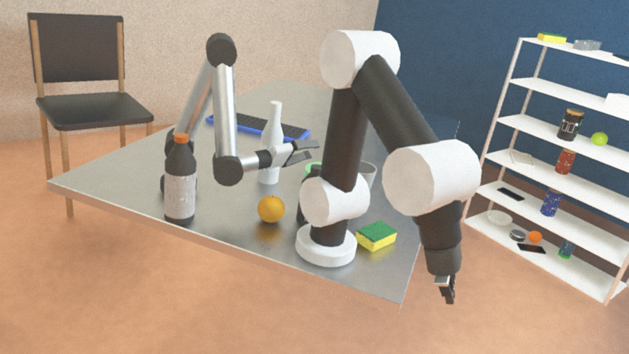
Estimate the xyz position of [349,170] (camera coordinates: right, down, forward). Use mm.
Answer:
(71, -14, 972)

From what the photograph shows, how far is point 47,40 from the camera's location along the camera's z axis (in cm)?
222.8

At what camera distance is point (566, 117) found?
229.0 cm

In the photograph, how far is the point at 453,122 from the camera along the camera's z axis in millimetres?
2165

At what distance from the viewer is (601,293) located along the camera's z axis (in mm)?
2298

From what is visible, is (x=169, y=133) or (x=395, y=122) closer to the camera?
(x=395, y=122)

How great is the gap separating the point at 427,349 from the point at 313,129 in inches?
36.81

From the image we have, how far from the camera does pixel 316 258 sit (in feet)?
3.38

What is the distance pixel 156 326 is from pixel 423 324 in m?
1.03

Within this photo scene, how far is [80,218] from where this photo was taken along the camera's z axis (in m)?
2.25

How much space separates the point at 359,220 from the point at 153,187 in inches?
21.27

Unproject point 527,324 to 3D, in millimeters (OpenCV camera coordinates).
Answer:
(902, 623, 2027)

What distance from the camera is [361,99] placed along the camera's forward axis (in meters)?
0.84

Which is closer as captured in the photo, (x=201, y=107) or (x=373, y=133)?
(x=201, y=107)

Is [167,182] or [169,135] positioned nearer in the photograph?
[167,182]

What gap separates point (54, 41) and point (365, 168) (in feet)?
5.78

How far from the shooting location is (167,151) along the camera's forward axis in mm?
1159
